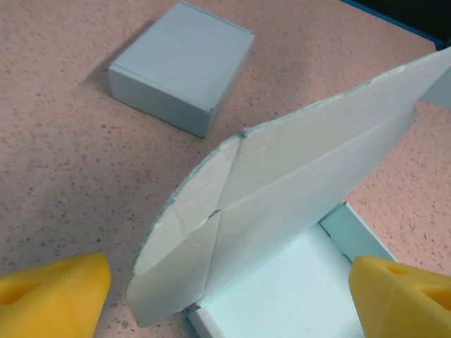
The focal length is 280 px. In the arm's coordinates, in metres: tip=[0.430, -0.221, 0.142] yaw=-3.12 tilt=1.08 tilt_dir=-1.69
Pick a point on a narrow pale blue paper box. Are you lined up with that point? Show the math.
Narrow pale blue paper box: at (177, 74)
Where the gripper would land, going straight down: (196, 302)
Gap right in the picture ≈ -0.032 m
Gap up in the picture ≈ 0.199 m
Picture right, in the arm's axes = (cos(yaw), sin(yaw)) = (cos(-3.12), sin(-3.12)) = (-1.000, -0.022)
Picture up, in the arm's axes = (-sin(yaw), cos(yaw)) = (0.022, -1.000)
Move = gap right * picture right + gap up * picture up = -0.032 * (-1.000, -0.022) + 0.199 * (0.022, -1.000) = (0.036, -0.198) m
New position = tip + move = (0.430, -0.221) + (0.036, -0.198) = (0.466, -0.419) m
Length of the move = sqrt(0.036^2 + (-0.198)^2) = 0.201 m
Lined up (within 0.02 m)? 0.201 >= 0.02, so no
